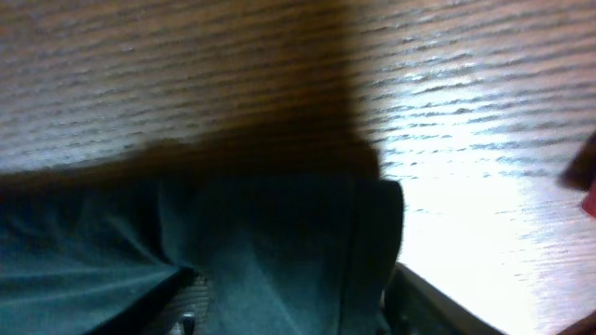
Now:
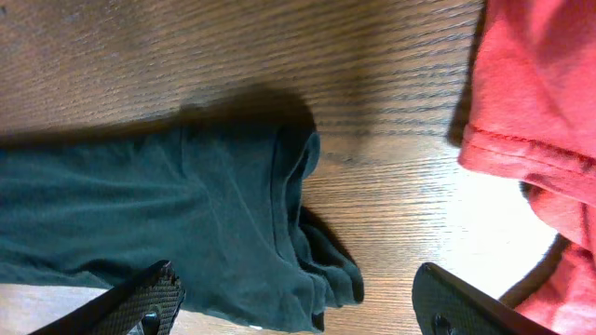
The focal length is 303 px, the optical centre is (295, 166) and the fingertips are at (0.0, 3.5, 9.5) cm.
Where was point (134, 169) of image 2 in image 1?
[64, 257]
